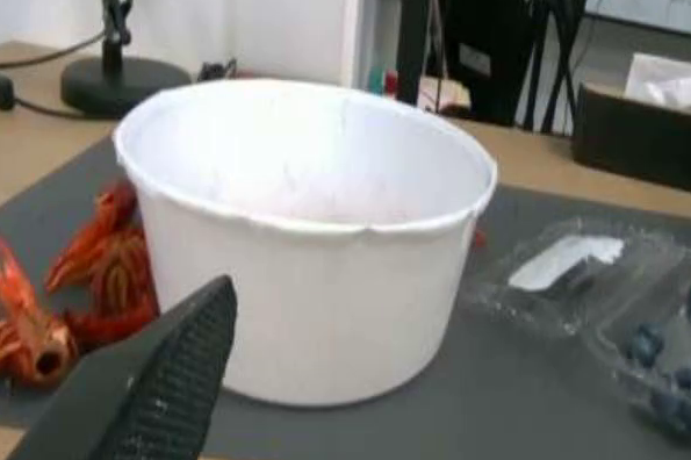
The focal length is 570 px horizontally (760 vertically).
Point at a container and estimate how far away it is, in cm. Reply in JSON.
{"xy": [337, 200], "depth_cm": 45.6}
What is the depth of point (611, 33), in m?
2.68
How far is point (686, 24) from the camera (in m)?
2.57
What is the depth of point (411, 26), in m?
0.96
